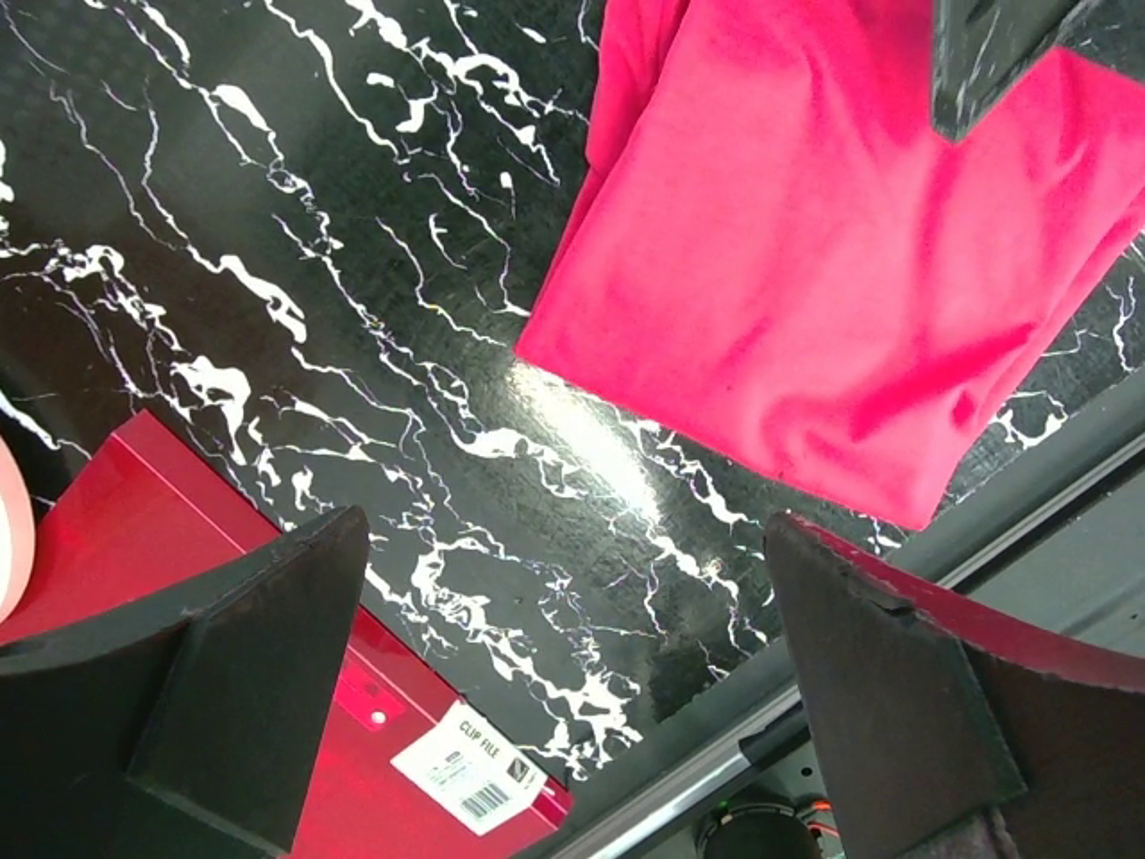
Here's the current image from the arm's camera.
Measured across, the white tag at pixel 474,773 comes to 7 cm.
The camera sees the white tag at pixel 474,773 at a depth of 38 cm.
